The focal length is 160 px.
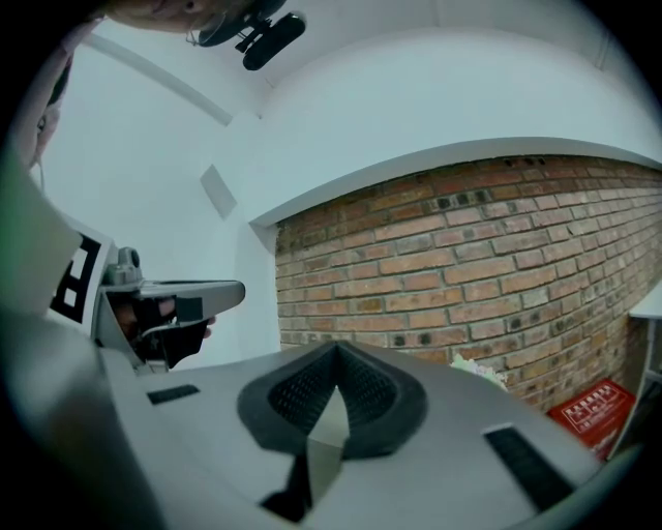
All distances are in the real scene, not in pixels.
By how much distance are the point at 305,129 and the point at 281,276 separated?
68.1 centimetres

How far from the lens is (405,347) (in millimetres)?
429

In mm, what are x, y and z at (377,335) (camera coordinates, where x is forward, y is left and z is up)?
(475, -129, -232)

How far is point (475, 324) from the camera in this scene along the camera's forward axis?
351 millimetres

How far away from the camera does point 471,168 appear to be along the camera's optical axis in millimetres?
400

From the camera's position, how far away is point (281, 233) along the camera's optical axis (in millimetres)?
741

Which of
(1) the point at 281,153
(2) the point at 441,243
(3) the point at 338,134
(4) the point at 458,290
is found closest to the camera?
(4) the point at 458,290

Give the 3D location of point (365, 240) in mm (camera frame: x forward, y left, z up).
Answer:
(545, -100, 85)

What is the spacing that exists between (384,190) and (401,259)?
265mm

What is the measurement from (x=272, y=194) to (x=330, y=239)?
309 mm

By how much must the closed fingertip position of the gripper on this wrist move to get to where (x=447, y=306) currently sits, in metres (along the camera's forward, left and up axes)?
(0.293, -0.333, -0.072)

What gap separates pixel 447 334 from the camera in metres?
0.383

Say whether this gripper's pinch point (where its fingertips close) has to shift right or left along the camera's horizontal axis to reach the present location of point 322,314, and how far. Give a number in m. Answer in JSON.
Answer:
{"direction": "left", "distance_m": 0.050}

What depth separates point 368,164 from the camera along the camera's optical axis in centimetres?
41.4

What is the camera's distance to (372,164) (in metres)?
0.408

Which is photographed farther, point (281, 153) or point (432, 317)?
point (281, 153)

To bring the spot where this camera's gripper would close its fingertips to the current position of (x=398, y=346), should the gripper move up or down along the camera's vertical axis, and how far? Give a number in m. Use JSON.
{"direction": "down", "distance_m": 0.202}

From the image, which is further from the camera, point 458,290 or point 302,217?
point 302,217

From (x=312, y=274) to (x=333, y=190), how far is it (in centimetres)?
32.8

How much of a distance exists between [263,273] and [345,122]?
712 millimetres

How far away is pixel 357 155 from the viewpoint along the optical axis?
432 mm

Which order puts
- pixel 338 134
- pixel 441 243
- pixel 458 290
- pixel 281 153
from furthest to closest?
1. pixel 281 153
2. pixel 338 134
3. pixel 441 243
4. pixel 458 290

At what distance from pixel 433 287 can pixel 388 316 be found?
0.166 m

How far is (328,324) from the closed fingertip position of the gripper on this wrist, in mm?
481

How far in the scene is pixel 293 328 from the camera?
2.044 ft

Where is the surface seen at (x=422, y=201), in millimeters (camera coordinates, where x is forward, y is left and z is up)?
(472, -289, 215)

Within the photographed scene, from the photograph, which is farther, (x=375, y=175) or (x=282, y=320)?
(x=282, y=320)
